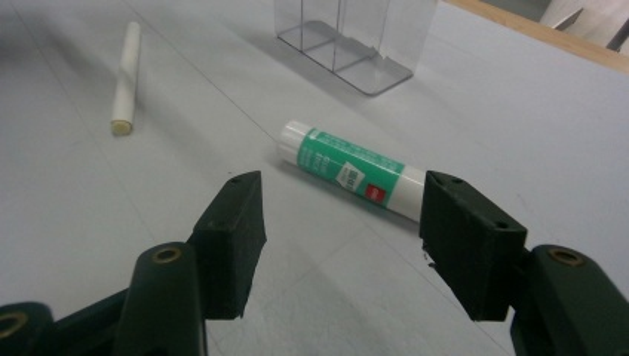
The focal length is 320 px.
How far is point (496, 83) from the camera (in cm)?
27.1
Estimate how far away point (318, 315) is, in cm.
14.4
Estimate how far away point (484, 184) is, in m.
0.198
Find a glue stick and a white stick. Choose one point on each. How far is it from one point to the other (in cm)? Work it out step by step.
Glue stick: pixel (384, 181), depth: about 16.6 cm
White stick: pixel (128, 70), depth: about 24.3 cm
Difference across the image: about 19.6 cm
Depth difference = 24.3 - 16.6 = 7.7 cm
Straight-line distance = sqrt(difference across the image^2 + depth difference^2) = sqrt(19.6^2 + 7.7^2) = 21.1 cm
